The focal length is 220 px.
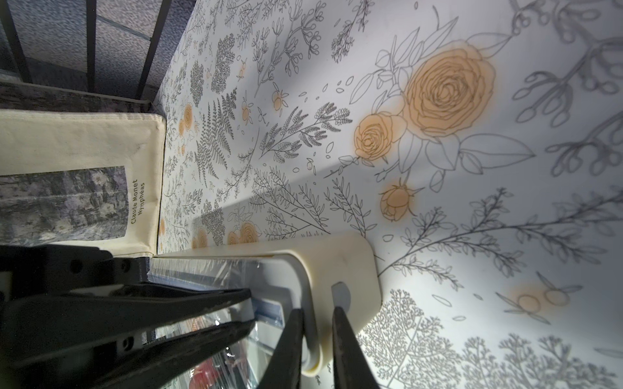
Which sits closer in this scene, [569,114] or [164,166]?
[569,114]

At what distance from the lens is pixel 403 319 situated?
0.413 feet

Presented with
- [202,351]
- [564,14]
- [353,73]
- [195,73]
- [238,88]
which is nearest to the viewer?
[564,14]

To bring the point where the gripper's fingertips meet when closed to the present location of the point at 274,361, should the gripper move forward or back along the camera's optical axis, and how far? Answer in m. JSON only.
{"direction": "back", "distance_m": 0.029}

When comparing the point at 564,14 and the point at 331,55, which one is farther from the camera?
the point at 331,55

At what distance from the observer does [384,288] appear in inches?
5.23

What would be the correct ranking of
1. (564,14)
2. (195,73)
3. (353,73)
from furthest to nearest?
(195,73), (353,73), (564,14)

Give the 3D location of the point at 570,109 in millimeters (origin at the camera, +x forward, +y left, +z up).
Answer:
(80, -94, 30)

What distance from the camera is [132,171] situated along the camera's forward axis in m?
0.46

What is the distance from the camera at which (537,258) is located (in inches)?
3.42

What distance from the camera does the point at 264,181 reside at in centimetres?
21.7

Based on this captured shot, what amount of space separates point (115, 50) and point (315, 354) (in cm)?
61.6

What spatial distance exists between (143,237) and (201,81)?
0.44 metres

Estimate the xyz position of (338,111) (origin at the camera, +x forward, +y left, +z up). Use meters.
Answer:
(0.151, -0.017, 0.054)

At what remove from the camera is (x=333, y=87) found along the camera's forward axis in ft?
0.51

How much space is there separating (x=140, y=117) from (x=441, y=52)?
549 millimetres

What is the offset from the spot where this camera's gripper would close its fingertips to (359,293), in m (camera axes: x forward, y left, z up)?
(0.022, -0.023, 0.002)

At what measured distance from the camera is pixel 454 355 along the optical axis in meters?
0.11

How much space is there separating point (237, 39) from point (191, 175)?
21.8cm

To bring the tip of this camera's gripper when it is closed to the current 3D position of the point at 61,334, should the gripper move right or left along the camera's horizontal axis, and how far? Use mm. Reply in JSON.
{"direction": "left", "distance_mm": 93}

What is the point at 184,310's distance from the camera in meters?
0.10

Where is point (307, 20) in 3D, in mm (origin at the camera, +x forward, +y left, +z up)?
(169, 5, 127)

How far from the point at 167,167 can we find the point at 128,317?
470 millimetres

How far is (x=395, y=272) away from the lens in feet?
0.42

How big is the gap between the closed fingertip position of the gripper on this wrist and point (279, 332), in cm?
2.0

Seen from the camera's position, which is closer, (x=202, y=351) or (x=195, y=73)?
(x=202, y=351)

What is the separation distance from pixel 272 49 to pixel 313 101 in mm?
78
